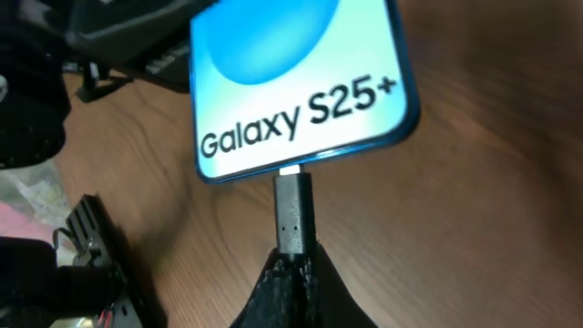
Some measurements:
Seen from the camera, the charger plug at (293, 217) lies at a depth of 8.6 cm.
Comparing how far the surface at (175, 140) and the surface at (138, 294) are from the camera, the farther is the surface at (175, 140).
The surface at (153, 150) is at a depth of 50.8 cm.
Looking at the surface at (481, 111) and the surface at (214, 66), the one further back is the surface at (481, 111).
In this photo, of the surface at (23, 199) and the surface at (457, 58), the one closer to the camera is the surface at (457, 58).
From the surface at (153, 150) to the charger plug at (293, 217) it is 48.4 cm.
